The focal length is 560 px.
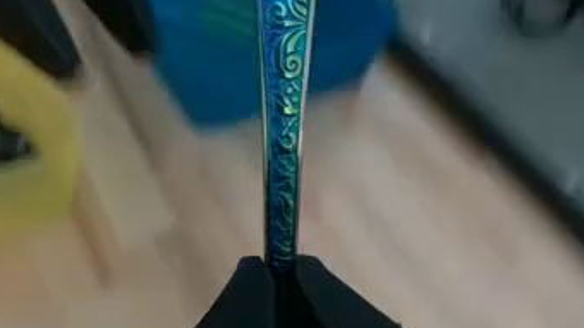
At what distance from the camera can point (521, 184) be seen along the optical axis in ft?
1.486

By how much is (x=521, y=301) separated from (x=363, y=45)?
0.716ft

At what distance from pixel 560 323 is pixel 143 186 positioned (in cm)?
29.4

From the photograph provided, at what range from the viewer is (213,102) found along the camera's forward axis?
0.402m

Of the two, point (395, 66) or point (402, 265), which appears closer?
point (402, 265)

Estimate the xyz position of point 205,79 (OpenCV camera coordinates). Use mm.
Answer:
(-60, -57, 377)

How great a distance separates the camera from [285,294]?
0.095 meters

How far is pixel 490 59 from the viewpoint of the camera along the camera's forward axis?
2.042 m

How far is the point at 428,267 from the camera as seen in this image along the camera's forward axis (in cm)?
38.9

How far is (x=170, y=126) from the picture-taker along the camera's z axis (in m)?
0.422

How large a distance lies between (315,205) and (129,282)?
142 millimetres

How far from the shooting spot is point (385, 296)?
0.367 m

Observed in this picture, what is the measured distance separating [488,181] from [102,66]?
324 millimetres

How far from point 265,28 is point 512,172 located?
1.331 ft

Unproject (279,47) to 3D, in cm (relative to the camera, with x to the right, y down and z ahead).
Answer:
(-0.2, -1.9, 9.1)

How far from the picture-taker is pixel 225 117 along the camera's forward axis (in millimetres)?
423

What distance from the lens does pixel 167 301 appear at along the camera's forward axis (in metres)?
0.331

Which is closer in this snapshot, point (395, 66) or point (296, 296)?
point (296, 296)

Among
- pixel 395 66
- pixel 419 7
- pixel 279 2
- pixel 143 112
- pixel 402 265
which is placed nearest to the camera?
pixel 279 2

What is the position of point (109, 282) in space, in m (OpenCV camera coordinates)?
(-0.113, 0.073, 0.330)

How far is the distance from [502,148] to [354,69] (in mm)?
133

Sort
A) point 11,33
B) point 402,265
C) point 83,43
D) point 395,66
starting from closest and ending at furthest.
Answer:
1. point 11,33
2. point 402,265
3. point 83,43
4. point 395,66

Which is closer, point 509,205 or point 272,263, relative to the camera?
point 272,263
